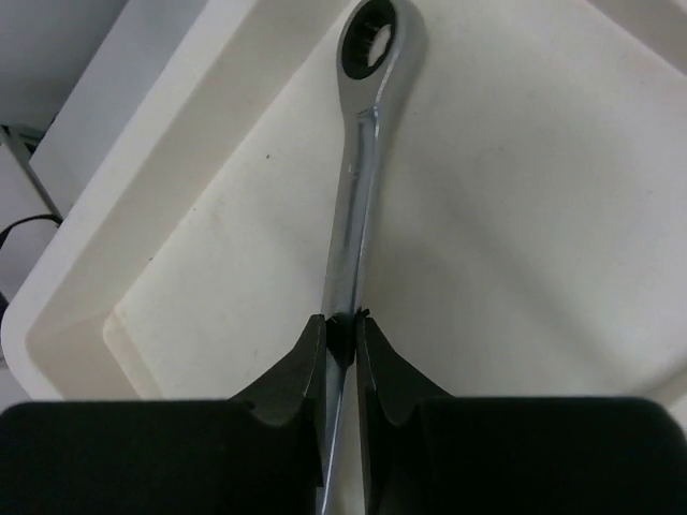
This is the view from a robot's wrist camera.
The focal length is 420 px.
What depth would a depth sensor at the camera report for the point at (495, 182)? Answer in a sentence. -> The distance between the lens and the point at (495, 182) is 5.5 inches.
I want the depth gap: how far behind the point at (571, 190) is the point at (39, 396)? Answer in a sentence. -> Along the optical axis, the point at (39, 396) is offset behind the point at (571, 190) by 2.1 inches.
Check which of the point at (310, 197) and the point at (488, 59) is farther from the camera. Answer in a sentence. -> Of the point at (310, 197) and the point at (488, 59), the more distant from the viewpoint is the point at (310, 197).
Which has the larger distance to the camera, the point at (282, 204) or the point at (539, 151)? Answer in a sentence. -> Comparing the point at (539, 151) and the point at (282, 204), the more distant object is the point at (282, 204).
